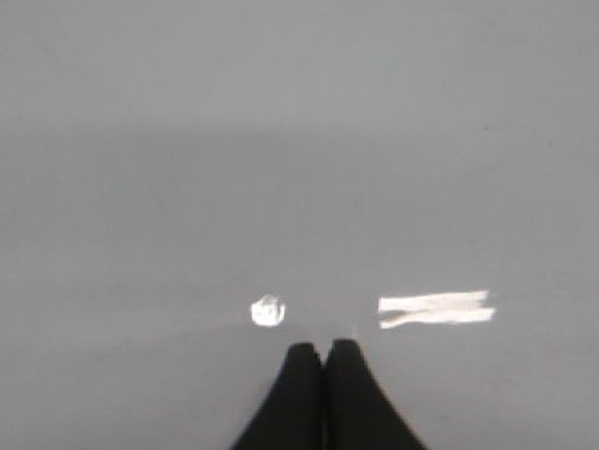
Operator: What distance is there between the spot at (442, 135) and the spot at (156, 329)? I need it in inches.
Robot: ~3.0 in
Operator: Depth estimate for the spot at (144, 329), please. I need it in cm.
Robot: ~14.9 cm
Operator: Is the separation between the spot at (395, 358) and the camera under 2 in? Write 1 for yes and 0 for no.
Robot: 0
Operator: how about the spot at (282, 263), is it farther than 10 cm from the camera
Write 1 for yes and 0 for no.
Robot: 1
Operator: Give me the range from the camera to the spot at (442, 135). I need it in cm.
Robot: ~14.4 cm
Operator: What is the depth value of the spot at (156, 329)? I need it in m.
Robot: ~0.149 m
